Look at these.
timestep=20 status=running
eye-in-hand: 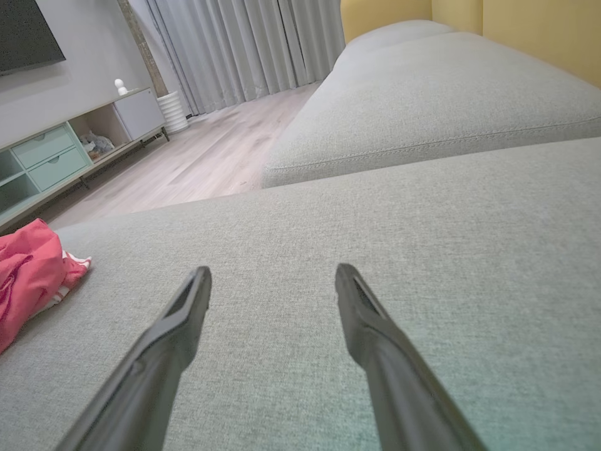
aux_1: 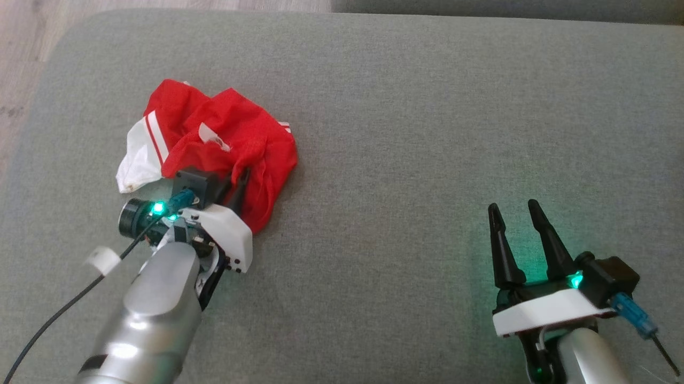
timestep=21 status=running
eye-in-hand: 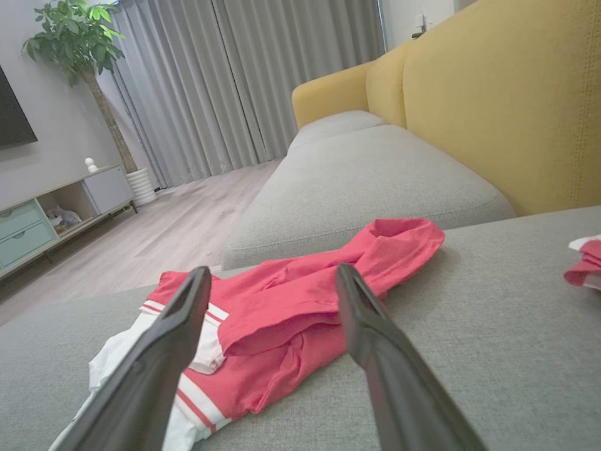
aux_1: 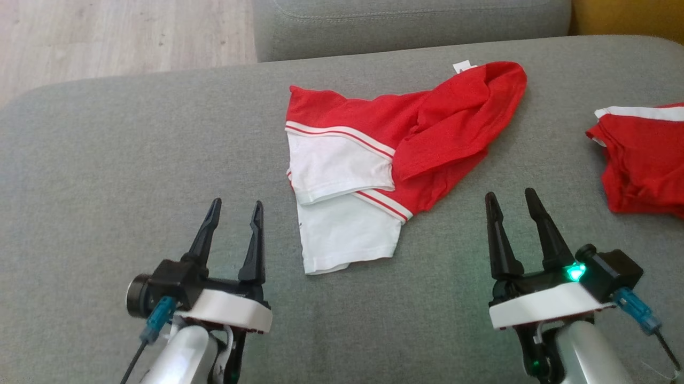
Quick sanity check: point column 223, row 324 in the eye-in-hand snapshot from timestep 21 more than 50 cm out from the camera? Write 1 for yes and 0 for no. 0
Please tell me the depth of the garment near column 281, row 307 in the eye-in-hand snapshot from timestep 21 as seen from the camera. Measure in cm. Roughly 23.4 cm.
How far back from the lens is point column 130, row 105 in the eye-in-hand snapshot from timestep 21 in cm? Roughly 353.0 cm.
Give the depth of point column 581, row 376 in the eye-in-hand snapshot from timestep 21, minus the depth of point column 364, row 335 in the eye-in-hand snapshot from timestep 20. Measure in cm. 10.5 cm.
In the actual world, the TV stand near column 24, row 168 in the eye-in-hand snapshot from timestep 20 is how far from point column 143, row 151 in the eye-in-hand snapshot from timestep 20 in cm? Roughly 125.6 cm.
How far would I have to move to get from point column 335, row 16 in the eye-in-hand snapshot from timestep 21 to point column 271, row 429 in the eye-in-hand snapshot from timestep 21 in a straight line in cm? Roughly 367.6 cm.
